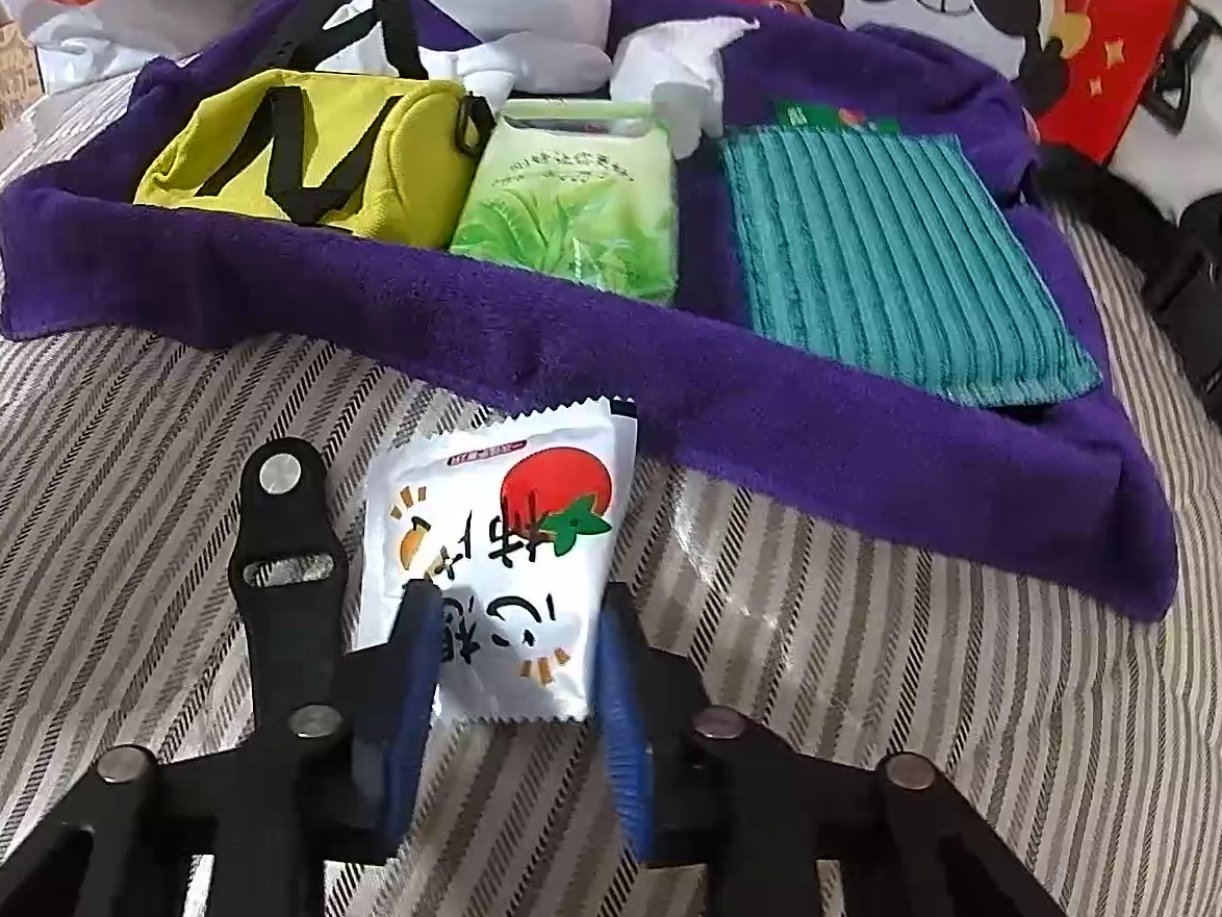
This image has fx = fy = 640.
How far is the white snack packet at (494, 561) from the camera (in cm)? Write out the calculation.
True size ≈ 6.0 cm
Edge pixels: (484, 719), (504, 421)
Apparent size = √((504 − 484)² + (719 − 421)²) = 299 px
Distance = focal length × true size ÷ apparent size = 640 × 6.0 ÷ 299 = 12.8 cm
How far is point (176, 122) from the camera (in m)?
0.206
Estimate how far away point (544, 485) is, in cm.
12.3
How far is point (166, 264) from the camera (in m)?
0.153
